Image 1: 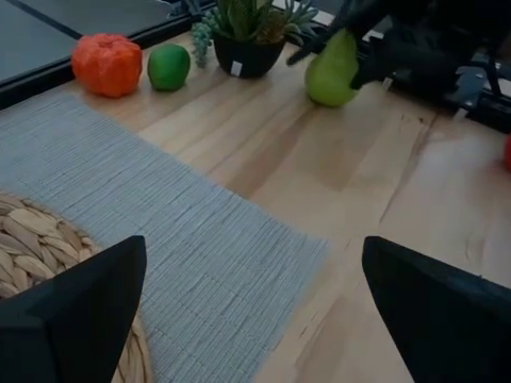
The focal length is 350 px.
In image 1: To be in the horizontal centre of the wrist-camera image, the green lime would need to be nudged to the right.
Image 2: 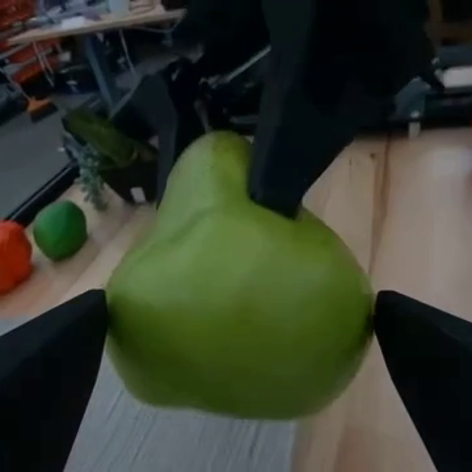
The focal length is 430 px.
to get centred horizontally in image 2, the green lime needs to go right.
